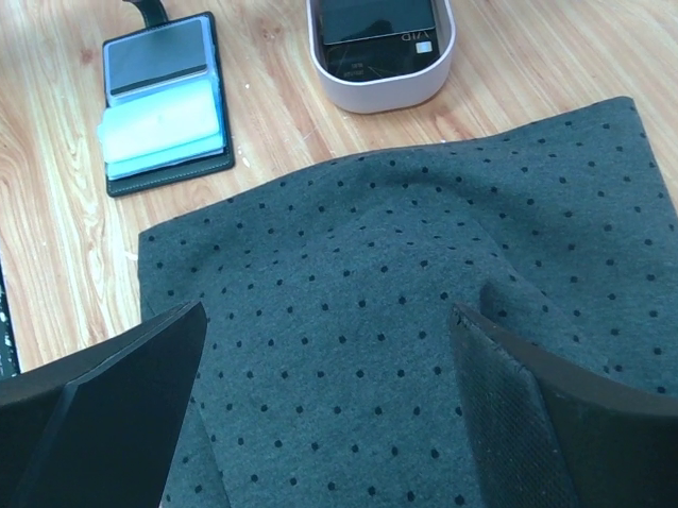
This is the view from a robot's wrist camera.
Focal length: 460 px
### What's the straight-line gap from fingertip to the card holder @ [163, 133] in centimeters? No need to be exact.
27 cm

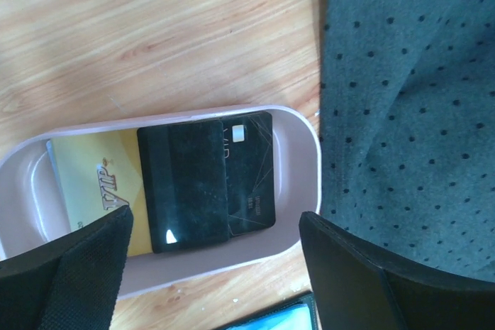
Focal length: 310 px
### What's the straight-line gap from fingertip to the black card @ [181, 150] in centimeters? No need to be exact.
6 cm

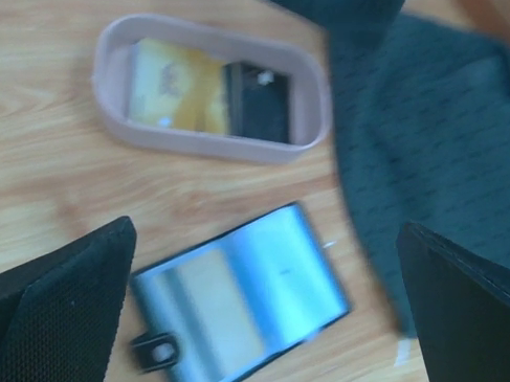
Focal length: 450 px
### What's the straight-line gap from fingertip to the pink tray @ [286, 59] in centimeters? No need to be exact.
29 cm

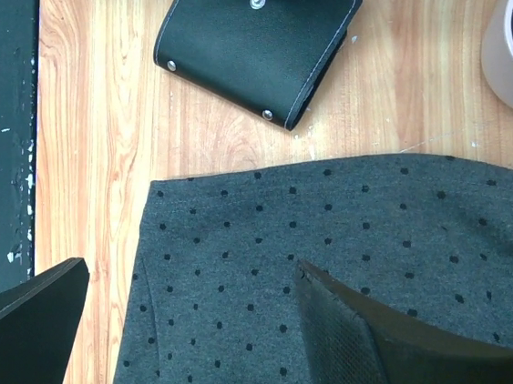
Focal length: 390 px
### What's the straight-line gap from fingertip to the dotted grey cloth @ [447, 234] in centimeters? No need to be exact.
14 cm

